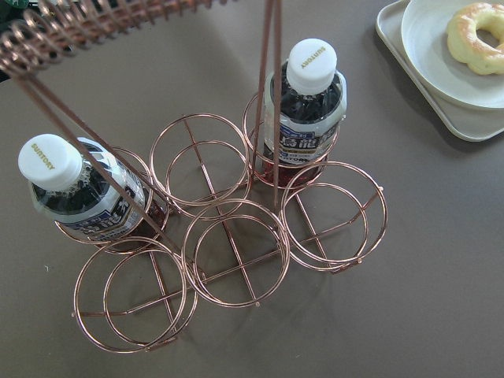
nearest to cam (the mug rack @ [282, 220]|the cap @ [312, 62])	the cap
